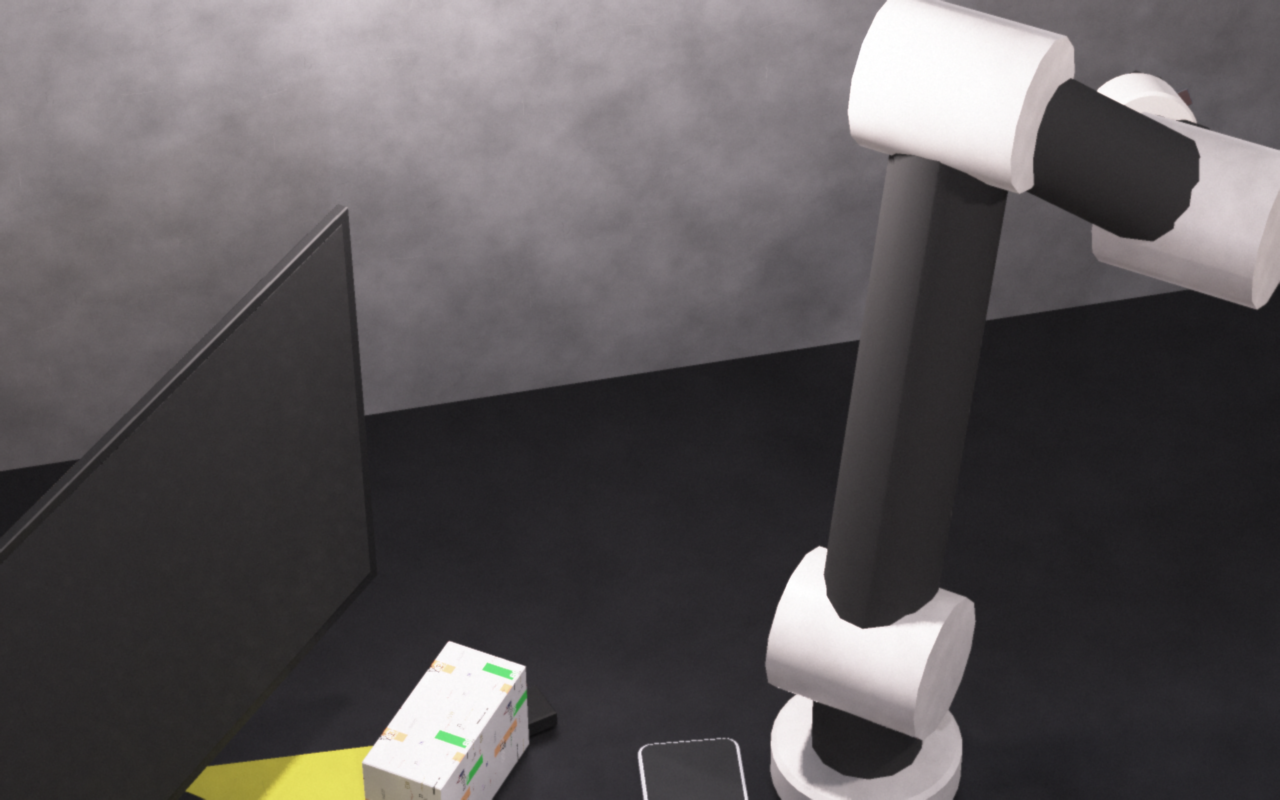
> How far are the spot at pixel (968,389) and the box located at (453,732) from each other? Give it in m.
0.44
> Looking at this photo, would you say the spot at pixel (378,465) is nearer to the camera than the spot at pixel (805,613)?
no
> Depth to the box located at (453,732), please. Give it in m.
2.55
> depth of the spot at pixel (635,192) relative to the spot at pixel (165,553), how much more
Give it in m.
0.51
